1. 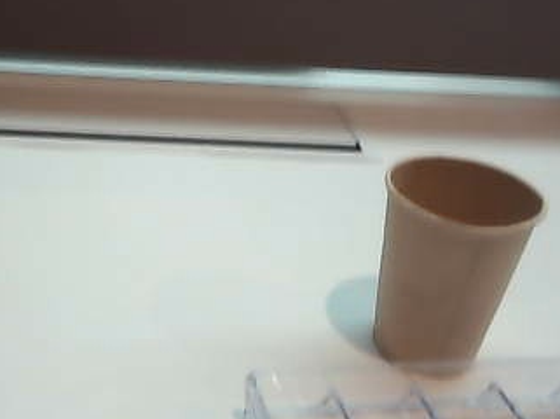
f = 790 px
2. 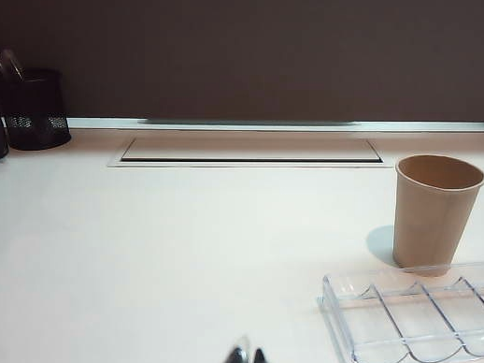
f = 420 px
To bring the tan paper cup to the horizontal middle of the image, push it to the left.
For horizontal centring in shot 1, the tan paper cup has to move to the left.
